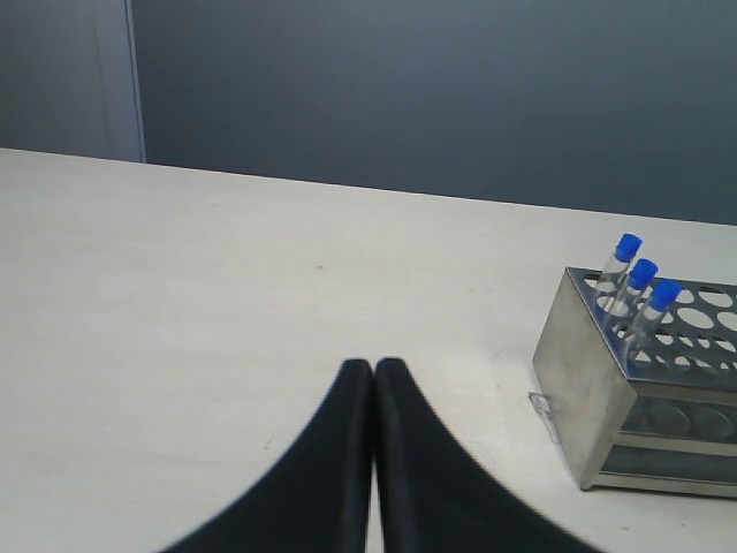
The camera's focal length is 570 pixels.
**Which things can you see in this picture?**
There is a metal rack with round holes, three clear tubes with blue caps, a pale table, a small flat grey piece beside the rack, and dark gripper fingers at the bottom.

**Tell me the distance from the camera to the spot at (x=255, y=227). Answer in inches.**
23.6 in

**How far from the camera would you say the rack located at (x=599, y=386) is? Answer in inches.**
13.4 in

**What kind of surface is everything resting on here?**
A pale, light-coloured tabletop

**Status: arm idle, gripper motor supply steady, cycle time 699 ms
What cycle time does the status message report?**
699 ms

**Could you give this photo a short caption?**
Capped tubes in a metal rack

